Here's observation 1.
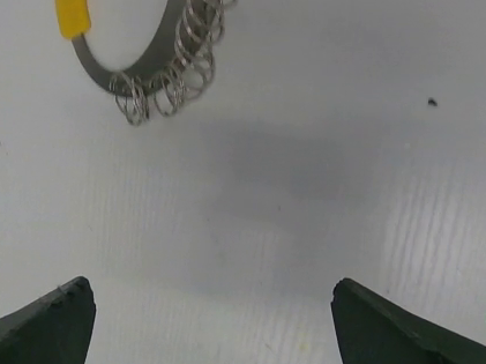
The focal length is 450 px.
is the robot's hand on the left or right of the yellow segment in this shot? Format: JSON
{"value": "right"}
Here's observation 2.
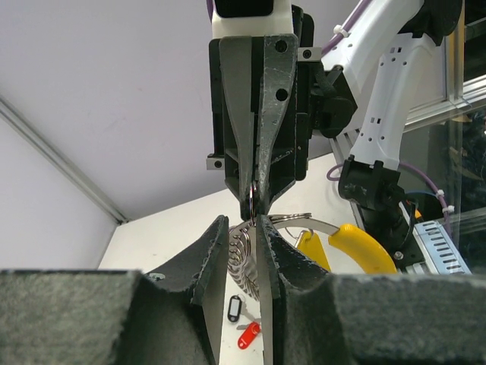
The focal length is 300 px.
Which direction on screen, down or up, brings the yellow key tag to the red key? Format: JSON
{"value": "down"}
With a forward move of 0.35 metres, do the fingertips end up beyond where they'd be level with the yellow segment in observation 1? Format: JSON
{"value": true}
